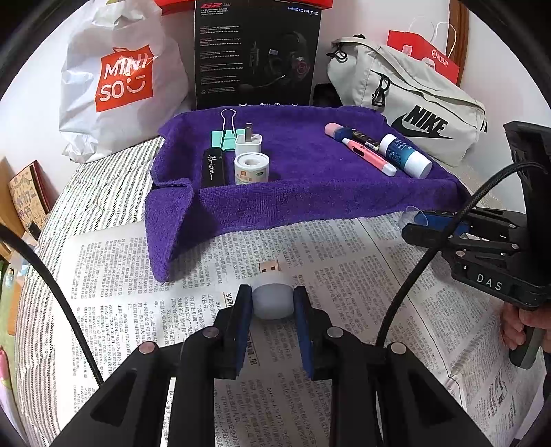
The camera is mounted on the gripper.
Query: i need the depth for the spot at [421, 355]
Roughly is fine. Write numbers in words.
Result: Ten centimetres.
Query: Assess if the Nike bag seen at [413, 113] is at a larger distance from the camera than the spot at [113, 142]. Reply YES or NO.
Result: YES.
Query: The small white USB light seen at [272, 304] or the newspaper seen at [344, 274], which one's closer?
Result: The small white USB light.
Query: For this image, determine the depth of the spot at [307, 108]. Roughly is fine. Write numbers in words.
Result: Twenty-eight centimetres.
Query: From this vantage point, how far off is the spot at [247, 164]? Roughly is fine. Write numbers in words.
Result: Seventeen centimetres.
